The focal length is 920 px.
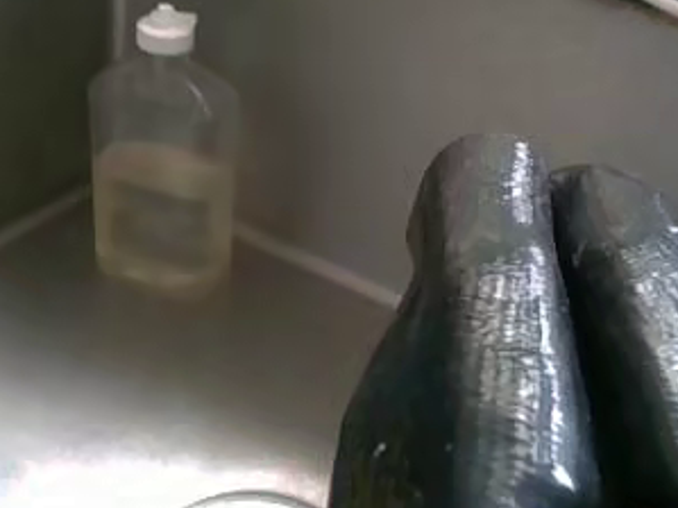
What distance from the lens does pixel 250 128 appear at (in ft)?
1.78

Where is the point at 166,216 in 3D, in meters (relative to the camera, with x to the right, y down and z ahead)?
(-0.095, -0.022, 0.517)

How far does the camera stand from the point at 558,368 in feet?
0.20

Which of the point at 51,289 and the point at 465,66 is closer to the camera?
the point at 465,66

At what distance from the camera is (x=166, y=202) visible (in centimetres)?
51.3

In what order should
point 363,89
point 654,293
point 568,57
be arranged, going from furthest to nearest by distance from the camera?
point 363,89
point 568,57
point 654,293

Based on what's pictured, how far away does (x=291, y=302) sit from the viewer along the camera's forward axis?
544mm

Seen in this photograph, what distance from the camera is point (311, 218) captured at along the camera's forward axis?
1.811 feet

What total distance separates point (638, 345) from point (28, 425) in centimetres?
43.5

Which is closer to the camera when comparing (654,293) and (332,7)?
(654,293)

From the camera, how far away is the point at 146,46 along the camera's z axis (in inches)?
17.94

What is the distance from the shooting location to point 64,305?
1.709 feet

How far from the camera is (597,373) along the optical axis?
6.4 centimetres

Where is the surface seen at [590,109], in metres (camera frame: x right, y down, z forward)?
(0.123, -0.070, 0.428)

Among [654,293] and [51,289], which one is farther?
[51,289]

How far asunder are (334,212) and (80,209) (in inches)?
6.53

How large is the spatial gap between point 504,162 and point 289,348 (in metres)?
0.44

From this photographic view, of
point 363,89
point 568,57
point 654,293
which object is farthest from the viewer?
point 363,89

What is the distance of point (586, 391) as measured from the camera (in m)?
0.06

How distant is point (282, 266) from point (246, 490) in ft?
0.54

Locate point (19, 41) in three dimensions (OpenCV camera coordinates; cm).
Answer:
(-17.5, -11.7, 50.3)

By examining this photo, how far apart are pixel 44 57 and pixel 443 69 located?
0.762 feet

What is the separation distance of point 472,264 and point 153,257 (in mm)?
478
